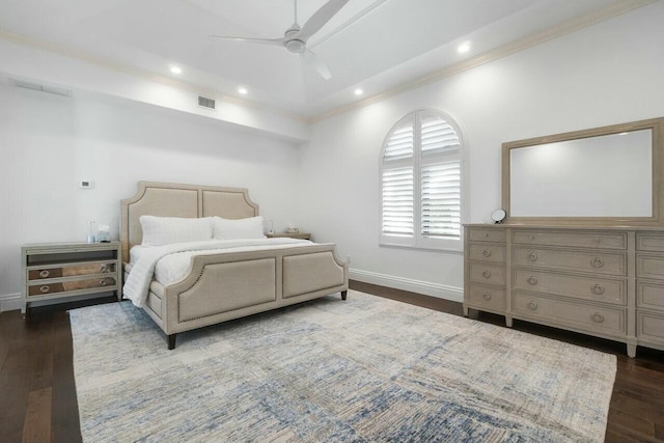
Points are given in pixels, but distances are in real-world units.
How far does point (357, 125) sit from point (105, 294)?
14.8ft

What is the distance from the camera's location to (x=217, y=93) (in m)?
4.61

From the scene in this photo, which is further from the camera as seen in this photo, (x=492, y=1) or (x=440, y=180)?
(x=440, y=180)

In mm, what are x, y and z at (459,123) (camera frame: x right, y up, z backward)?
(1619, 1243, -3781)

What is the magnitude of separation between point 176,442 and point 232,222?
3426 millimetres

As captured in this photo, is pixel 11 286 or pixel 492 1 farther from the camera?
pixel 11 286

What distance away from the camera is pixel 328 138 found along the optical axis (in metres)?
5.55

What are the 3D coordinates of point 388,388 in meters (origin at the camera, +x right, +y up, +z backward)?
(0.36, -1.05, -1.87)

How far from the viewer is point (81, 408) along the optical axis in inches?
65.7

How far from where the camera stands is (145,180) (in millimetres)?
4391

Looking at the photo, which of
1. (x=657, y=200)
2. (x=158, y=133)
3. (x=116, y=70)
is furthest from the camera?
(x=158, y=133)

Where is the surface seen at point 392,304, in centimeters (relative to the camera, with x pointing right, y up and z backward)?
(75, -102, -366)

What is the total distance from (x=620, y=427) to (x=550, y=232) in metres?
1.60

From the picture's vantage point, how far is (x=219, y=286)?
2705 millimetres

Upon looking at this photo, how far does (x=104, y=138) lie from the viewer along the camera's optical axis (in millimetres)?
4043

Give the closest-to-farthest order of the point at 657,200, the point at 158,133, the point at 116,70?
the point at 657,200 < the point at 116,70 < the point at 158,133

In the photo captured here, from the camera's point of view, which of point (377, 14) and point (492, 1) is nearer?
point (492, 1)

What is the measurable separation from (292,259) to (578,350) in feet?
8.85

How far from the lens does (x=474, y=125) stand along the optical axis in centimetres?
365

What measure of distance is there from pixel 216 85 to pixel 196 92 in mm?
333

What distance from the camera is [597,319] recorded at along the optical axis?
245cm

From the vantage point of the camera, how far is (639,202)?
8.48 ft

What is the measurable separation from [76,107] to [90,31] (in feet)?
3.84
